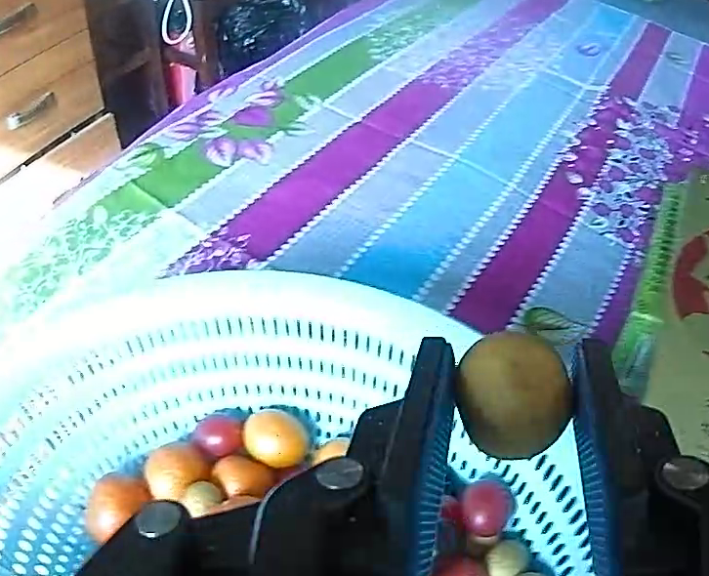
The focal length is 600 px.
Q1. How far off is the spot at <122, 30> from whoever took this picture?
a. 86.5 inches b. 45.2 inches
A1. b

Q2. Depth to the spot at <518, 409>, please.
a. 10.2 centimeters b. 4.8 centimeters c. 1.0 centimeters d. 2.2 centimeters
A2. a

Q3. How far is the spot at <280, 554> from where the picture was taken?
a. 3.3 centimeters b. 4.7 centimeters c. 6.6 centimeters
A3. c

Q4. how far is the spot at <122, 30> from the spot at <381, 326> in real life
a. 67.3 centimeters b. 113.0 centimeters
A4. b

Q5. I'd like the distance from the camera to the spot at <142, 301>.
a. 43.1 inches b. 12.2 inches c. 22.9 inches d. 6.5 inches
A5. b

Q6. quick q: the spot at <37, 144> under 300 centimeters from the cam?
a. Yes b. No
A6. a

